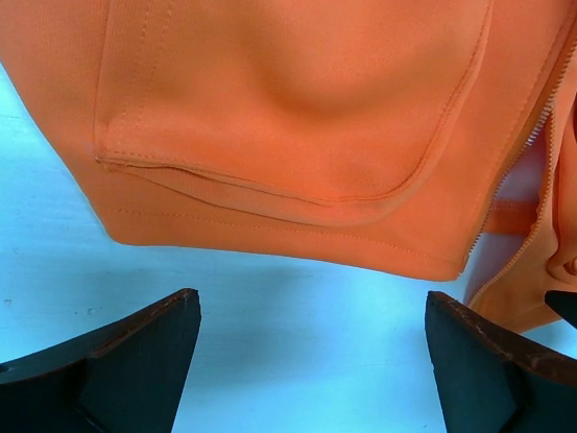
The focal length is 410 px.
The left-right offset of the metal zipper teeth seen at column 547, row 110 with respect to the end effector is 5 inches right.
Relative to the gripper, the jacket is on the right.
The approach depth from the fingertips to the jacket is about 3 inches.
